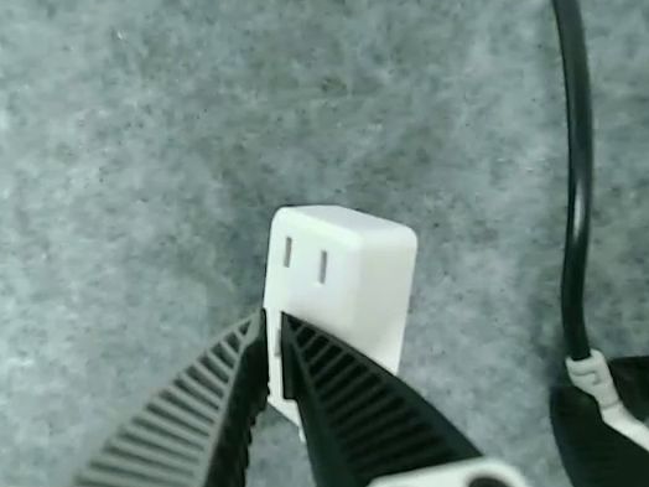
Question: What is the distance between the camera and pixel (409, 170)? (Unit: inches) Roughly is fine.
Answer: 6 inches, roughly.

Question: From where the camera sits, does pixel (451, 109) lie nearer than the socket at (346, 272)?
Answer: No.

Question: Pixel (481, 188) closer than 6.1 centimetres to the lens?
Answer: No.

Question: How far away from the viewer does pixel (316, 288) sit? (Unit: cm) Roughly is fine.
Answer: About 12 centimetres from the camera.

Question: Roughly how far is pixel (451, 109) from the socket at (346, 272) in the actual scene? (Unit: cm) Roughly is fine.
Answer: Roughly 6 centimetres.

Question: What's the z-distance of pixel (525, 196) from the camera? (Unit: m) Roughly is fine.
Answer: Maybe 0.14 metres.

